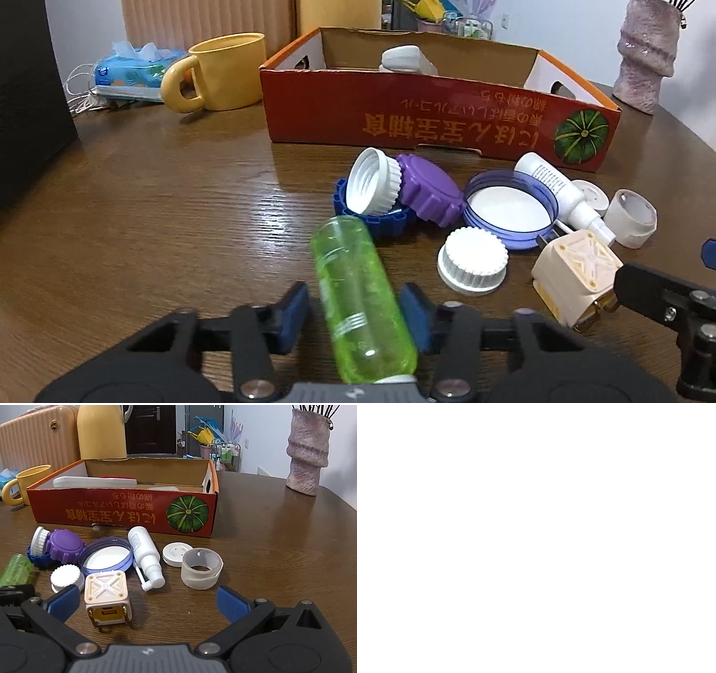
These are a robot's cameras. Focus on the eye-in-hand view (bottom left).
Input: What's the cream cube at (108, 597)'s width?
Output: Close to 3.8 centimeters.
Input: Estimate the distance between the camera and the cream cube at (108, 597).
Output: About 17.3 centimeters.
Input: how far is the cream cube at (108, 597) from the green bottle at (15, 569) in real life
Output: 12.7 centimeters or so.
